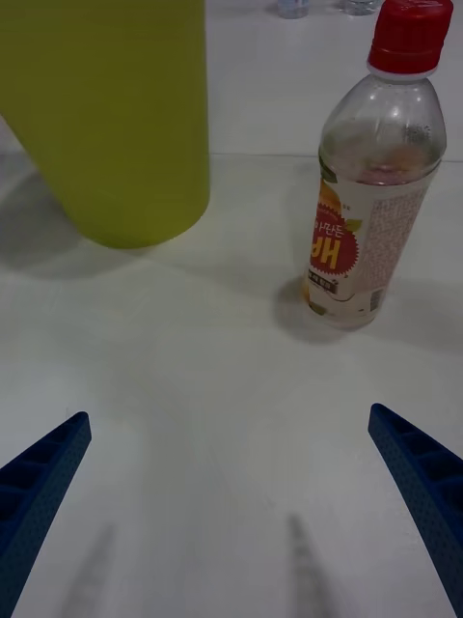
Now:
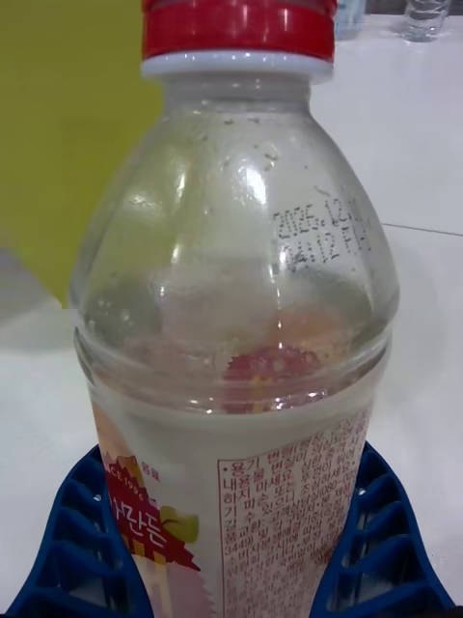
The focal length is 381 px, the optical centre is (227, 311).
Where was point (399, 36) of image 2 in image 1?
[343, 11]
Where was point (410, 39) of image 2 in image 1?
[352, 13]
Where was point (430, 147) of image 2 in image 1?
hidden
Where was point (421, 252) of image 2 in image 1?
hidden
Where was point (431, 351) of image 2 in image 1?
hidden
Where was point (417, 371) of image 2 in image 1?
hidden
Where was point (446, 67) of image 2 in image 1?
hidden
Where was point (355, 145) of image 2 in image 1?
[316, 101]
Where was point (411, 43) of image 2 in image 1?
[353, 17]
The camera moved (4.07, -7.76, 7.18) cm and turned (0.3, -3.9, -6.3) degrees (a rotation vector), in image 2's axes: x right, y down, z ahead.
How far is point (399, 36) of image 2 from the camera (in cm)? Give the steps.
Same point in image 1: (343, 11)
Lens distortion: too large to triangulate
Depth by eye ≈ 62.9 cm
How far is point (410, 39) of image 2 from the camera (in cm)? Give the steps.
Same point in image 1: (352, 13)
Lens distortion: too large to triangulate
Depth by eye ≈ 60.9 cm
